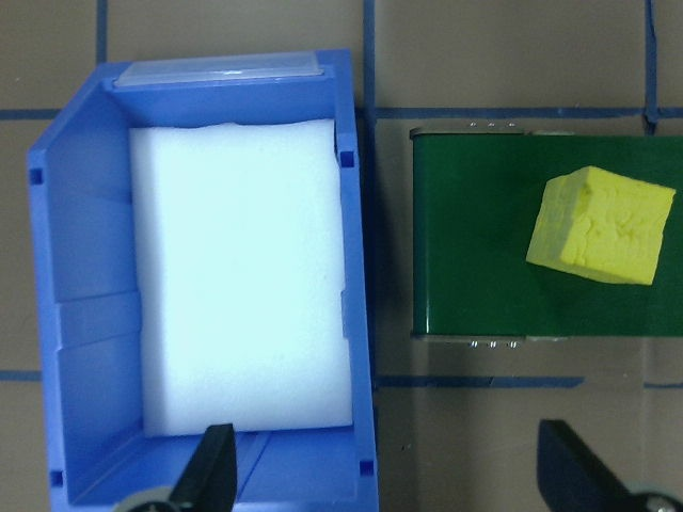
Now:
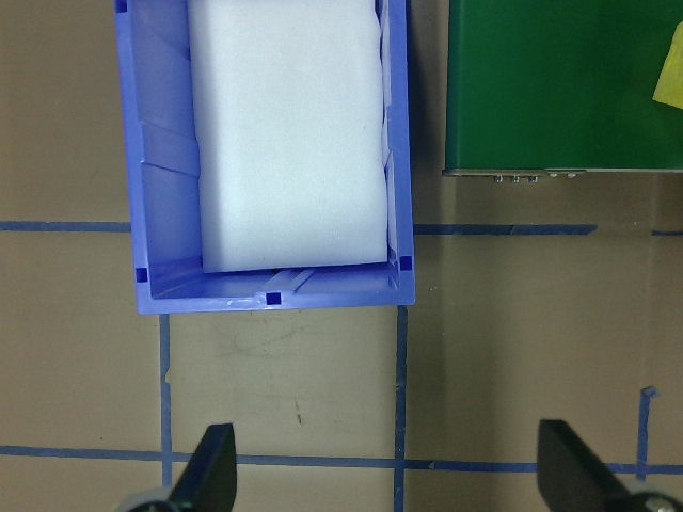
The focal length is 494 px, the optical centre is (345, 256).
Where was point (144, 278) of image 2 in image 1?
[60, 483]
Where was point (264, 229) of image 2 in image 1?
[212, 390]
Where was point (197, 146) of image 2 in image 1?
[139, 297]
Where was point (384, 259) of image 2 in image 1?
[350, 423]
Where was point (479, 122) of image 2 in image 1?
[449, 283]
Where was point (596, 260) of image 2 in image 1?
[584, 416]
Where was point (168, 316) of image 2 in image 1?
hidden
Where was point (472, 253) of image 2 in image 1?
[447, 407]
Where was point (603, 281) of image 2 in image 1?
[593, 438]
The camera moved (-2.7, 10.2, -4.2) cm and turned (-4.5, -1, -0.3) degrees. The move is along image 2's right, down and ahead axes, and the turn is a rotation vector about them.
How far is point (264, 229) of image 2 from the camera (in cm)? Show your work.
Match in image 1: (212, 390)
Lens distortion: small
With the camera's turn undone = (212, 390) rotated by (4.5, 1, 0.3) degrees = (223, 348)
Disparity in y = 348 - 229 = 119 px
Pixels from centre = 348 - 256 = 92 px
Depth = (focal length * move down - pixels from centre * move ahead) / disparity = (494 * 10.2 - 92 * (-4.2)) / 119 = (5038.8 - (-386.4)) / 119 = 5425.2 / 119 = 45.6 cm
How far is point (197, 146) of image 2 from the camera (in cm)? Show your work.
Match in image 1: (139, 297)
Lens distortion: small
With the camera's turn undone = (139, 297) rotated by (4.5, 1, 0.3) degrees = (150, 257)
Disparity in y = 257 - 146 = 111 px
Pixels from centre = 257 - 256 = 1 px
Depth = (focal length * move down - pixels from centre * move ahead) / disparity = (494 * 10.2 - 1 * (-4.2)) / 111 = (5038.8 - (-4.2)) / 111 = 5043 / 111 = 45.4 cm
